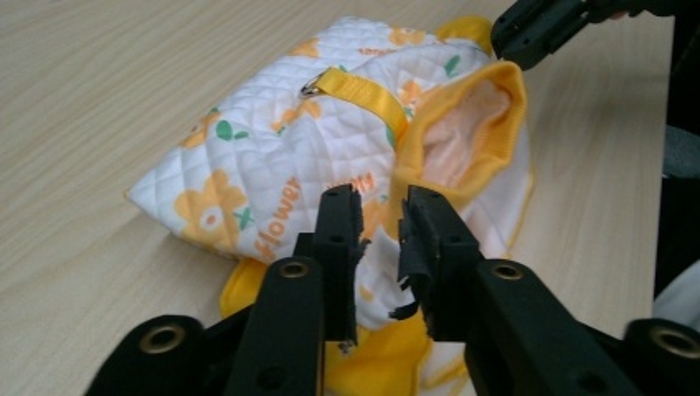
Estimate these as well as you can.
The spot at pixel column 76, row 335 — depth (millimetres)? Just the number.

144

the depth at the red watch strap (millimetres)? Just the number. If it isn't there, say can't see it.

can't see it

